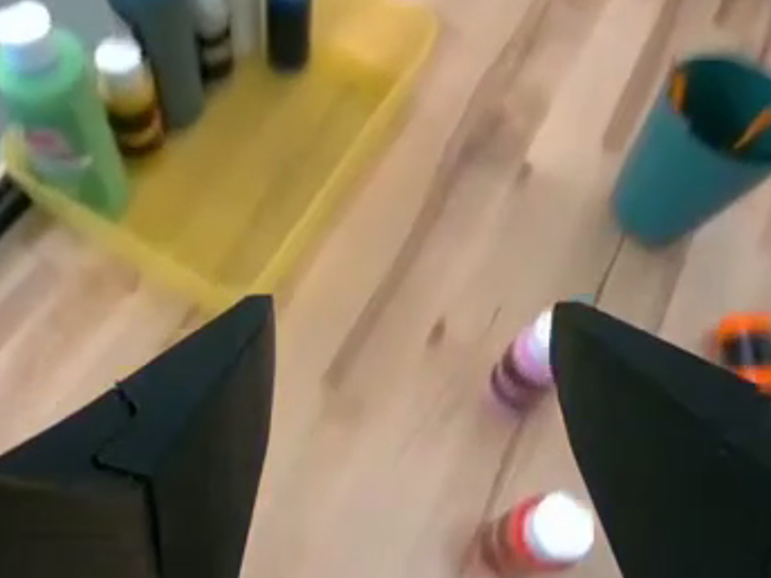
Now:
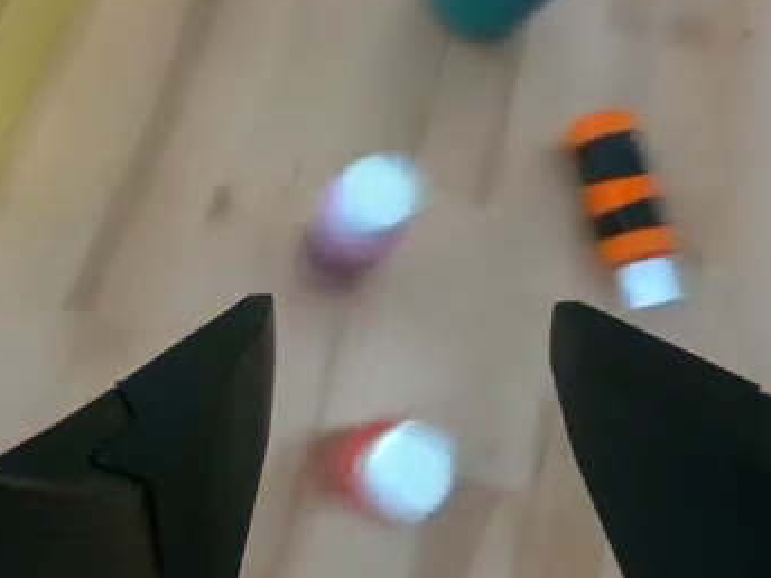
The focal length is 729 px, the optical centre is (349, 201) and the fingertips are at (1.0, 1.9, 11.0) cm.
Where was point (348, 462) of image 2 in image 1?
[511, 529]
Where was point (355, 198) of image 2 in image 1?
[538, 341]
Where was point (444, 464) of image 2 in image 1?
[588, 523]
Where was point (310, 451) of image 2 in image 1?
[476, 538]
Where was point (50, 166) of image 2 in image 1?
[324, 283]
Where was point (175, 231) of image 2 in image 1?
[404, 345]
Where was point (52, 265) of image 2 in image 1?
[316, 351]
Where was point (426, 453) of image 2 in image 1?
[574, 512]
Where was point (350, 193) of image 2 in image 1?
[535, 338]
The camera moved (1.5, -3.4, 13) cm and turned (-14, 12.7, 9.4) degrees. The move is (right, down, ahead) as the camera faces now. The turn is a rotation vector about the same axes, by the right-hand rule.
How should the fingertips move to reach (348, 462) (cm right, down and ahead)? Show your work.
Match in image 1: (511, 529)
Lens distortion: small
Corrected for the turn = (511, 529) rotated by (14, -12.7, -9.4) degrees = (374, 312)
Shift in y = 312 - 462 = -150 px
Pixels from centre = 312 - 201 = 111 px
Depth = (focal length * move down - pixels from centre * move ahead) / shift = (729 * (-3.4) - 111 * 13) / (-150) = (-2478.6 - 1443) / (-150) = -3921.6 / (-150) = 26.1 cm
Right of the camera = (x - centre x) * depth / focal length = (348 - 349) * 26.1 / 729 = 0.0 cm
Down from the camera = (y - centre y) * depth / focal length = (462 - 201) * 26.1 / 729 = 9.3 cm
From the fingertips = (right, down, depth) - fingertips = (0.0, 9.3, 26.1) - (1.0, 1.9, 11.0) = (-1.0, 7.4, 15.1) cm
Would the fingertips close on that exact spot? no
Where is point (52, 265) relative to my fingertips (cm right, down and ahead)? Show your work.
Match in image 1: (316, 351)
Lens distortion: small
Corrected for the turn = (316, 351) rotated by (14, -12.7, -9.4) degrees = (163, 190)
Shift in x = 163 - 52 = 111 px
Pixels from centre = 163 - 349 = -186 px
Depth = (focal length * move right - pixels from centre * move ahead) / shift = (729 * 1.5 - (-186) * 13) / 111 = (1093.5 - (-2418)) / 111 = 3511.5 / 111 = 31.6 cm
Right of the camera = (x - centre x) * depth / focal length = (52 - 349) * 31.6 / 729 = -12.9 cm
Down from the camera = (y - centre y) * depth / focal length = (265 - 201) * 31.6 / 729 = 2.8 cm
From the fingertips = (right, down, depth) - fingertips = (-12.9, 2.8, 31.6) - (1.0, 1.9, 11.0) = (-13.9, 0.9, 20.6) cm
Would the fingertips close on that exact spot? no
